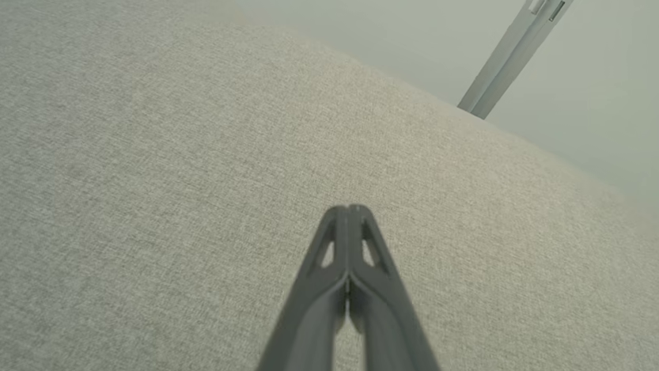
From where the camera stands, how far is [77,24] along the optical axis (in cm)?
29.0

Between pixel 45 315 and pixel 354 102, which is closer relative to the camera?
pixel 45 315

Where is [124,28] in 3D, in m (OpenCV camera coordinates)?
(-0.161, -0.125, 0.307)

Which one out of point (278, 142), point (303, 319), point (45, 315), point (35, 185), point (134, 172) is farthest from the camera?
point (278, 142)

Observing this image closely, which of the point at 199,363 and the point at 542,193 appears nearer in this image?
the point at 199,363

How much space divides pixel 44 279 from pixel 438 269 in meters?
0.197

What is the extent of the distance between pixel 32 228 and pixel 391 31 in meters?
0.676

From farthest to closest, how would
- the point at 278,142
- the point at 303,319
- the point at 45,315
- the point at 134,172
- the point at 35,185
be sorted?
the point at 278,142 → the point at 134,172 → the point at 35,185 → the point at 45,315 → the point at 303,319

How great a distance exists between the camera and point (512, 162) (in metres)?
0.381

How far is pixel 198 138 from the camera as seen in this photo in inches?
9.38

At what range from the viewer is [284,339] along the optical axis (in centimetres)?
6.5

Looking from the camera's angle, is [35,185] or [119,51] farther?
[119,51]

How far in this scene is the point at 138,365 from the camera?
0.146m

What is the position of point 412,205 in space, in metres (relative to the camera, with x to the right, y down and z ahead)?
(0.059, 0.013, 0.264)

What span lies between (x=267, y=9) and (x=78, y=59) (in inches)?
21.41

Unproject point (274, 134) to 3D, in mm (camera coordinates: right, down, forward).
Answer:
(-37, -36, 266)

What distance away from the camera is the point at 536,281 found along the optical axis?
0.828 feet

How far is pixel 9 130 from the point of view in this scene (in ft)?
0.645

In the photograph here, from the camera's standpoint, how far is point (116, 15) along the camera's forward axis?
320 mm

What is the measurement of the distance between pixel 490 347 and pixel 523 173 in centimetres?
21.6

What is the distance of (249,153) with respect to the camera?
243 millimetres

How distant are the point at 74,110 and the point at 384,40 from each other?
612 mm
